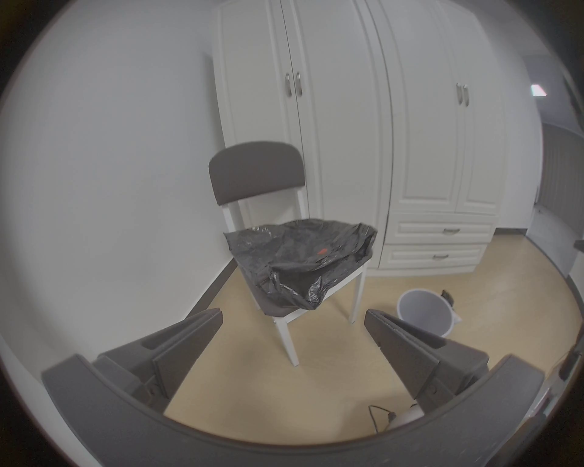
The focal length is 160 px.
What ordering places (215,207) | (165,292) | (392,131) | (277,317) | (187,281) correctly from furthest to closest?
(215,207) → (187,281) → (165,292) → (392,131) → (277,317)

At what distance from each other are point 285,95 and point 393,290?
3.744ft

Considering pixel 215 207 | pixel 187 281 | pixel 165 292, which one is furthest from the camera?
pixel 215 207

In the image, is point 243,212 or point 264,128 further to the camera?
point 243,212

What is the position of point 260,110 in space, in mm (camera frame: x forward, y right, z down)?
(602, -143, -568)

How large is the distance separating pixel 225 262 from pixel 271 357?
712 millimetres

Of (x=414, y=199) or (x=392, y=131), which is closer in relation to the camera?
(x=392, y=131)

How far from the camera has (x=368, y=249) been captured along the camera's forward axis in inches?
17.03

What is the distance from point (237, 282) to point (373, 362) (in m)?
0.920

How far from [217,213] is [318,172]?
2.290 feet

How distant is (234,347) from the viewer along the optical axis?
631 millimetres

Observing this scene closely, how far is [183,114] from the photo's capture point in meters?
0.598

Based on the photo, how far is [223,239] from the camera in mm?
1056

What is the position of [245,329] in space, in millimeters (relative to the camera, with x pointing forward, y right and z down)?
(721, -240, 486)

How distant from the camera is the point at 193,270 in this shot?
30.91 inches

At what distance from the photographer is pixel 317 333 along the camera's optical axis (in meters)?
0.659

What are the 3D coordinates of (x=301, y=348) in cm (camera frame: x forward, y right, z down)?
(60.4, 4.2, 50.6)

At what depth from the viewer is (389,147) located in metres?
0.559

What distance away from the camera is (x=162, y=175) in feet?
1.898

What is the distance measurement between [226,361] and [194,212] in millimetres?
782

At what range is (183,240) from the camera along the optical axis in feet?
2.382

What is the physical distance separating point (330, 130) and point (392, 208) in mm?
464
